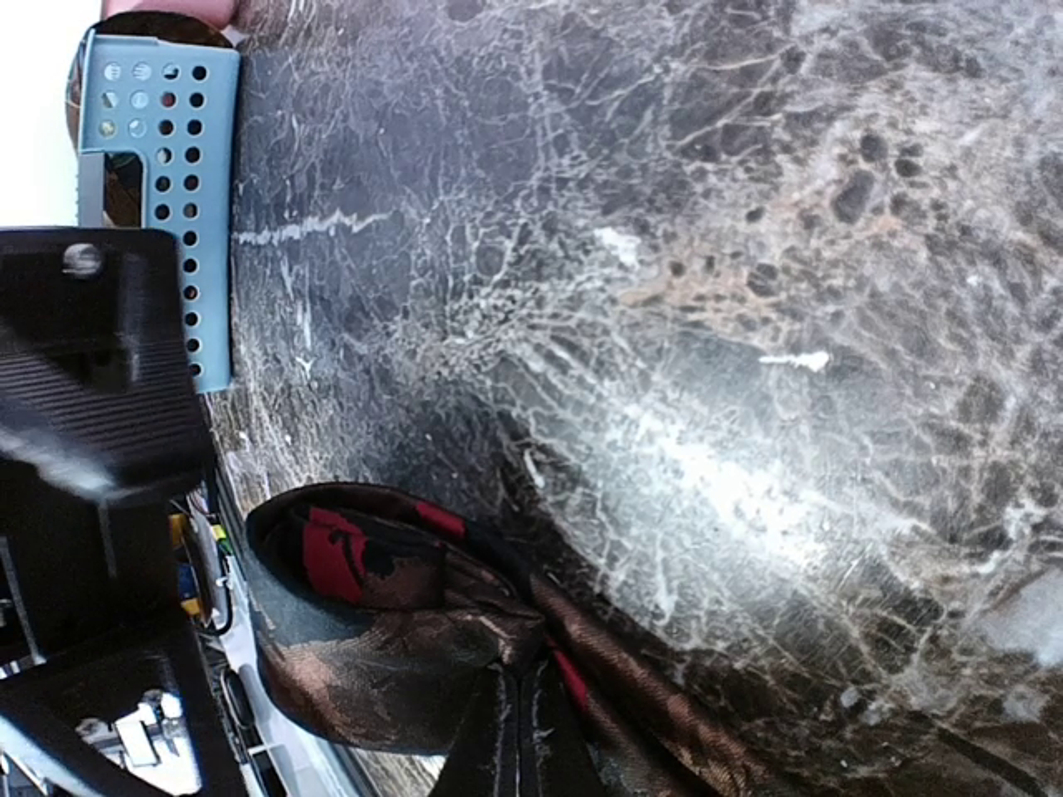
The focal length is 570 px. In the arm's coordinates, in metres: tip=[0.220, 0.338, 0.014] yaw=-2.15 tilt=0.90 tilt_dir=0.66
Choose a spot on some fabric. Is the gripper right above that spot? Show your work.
Fabric: at (411, 638)
Where the gripper would land: (517, 688)
Error right in the picture: about -0.006 m
Error up in the picture: about 0.016 m
Picture right, in the arm's axes = (cos(yaw), sin(yaw)) = (cos(-2.15), sin(-2.15)) = (-0.547, -0.837)
Picture up, in the arm's axes = (-sin(yaw), cos(yaw)) = (0.837, -0.547)
Move = error right * picture right + error up * picture up = -0.006 * (-0.547, -0.837) + 0.016 * (0.837, -0.547) = (0.017, -0.004) m
Goal = tip + move = (0.220, 0.338) + (0.017, -0.004) = (0.237, 0.334) m
Length of the move = sqrt(0.017^2 + (-0.004)^2) = 0.017 m
Lined up (within 0.02 m)? 0.017 < 0.02, so yes
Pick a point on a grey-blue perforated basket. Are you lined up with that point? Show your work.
Grey-blue perforated basket: at (156, 98)
Where the gripper would land: (517, 688)
Error right in the picture: about -0.230 m
Error up in the picture: about 0.173 m
Picture right, in the arm's axes = (cos(yaw), sin(yaw)) = (cos(-2.15), sin(-2.15)) = (-0.547, -0.837)
Picture up, in the arm's axes = (-sin(yaw), cos(yaw)) = (0.837, -0.547)
Move = error right * picture right + error up * picture up = -0.230 * (-0.547, -0.837) + 0.173 * (0.837, -0.547) = (0.271, 0.098) m
Goal = tip + move = (0.220, 0.338) + (0.271, 0.098) = (0.491, 0.436) m
Length of the move = sqrt(0.271^2 + 0.098^2) = 0.288 m
Lined up (within 0.02 m)? 0.288 >= 0.02, so no
